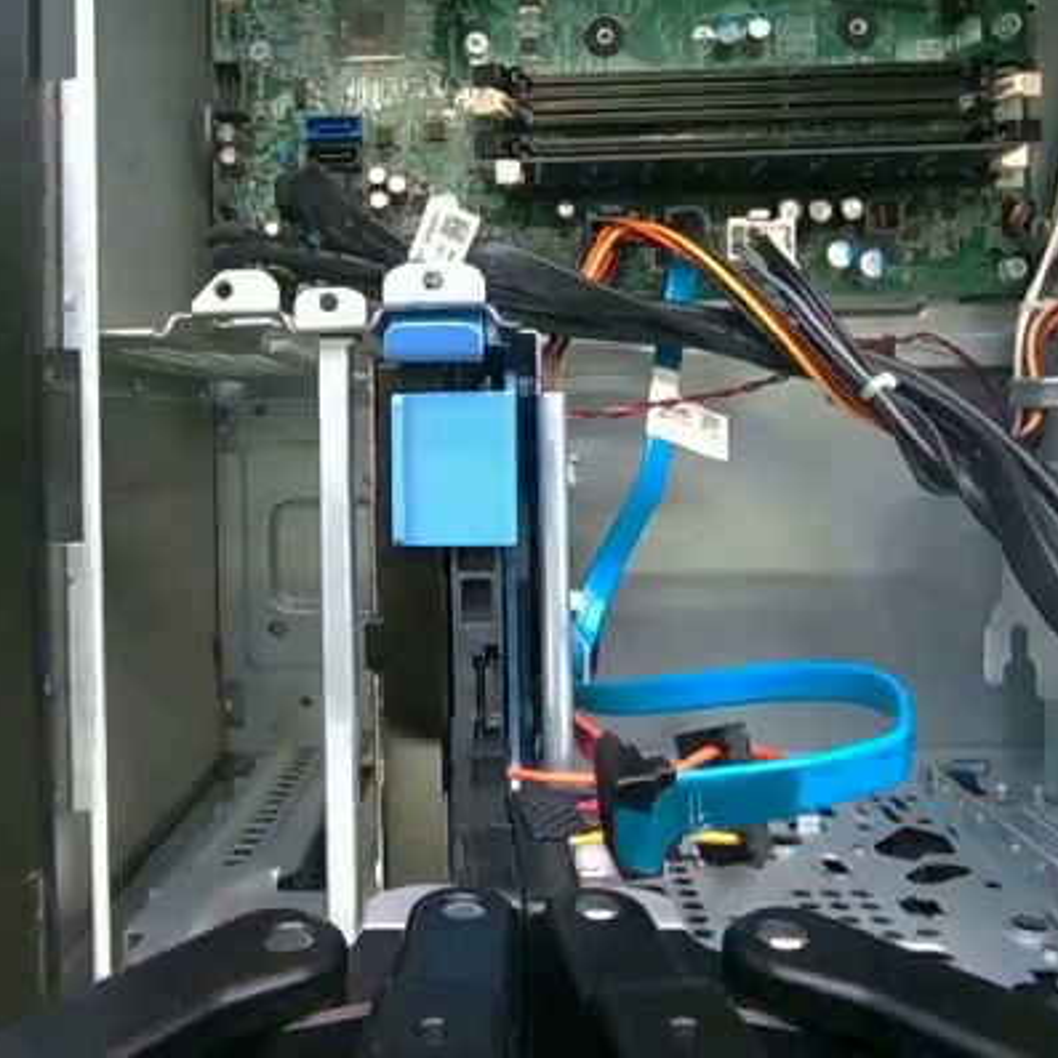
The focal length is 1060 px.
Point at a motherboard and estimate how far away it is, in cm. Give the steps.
Location: (550, 3)
Opposite edges: (217, 42), (1030, 42)
Apparent size = 1030 - 217 = 813 px
Actual size ~ 24.3 cm
Distance = focal length * actual size / apparent size = 1060 * 24.3 / 813 = 31.7 cm
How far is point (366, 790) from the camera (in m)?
0.186
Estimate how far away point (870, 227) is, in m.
0.307
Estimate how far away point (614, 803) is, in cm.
15.7
